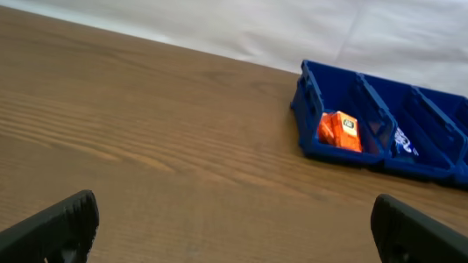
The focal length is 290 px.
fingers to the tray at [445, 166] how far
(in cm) 39.9 centimeters
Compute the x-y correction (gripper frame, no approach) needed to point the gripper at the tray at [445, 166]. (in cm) 27.1 centimeters right, 16.3 centimeters down
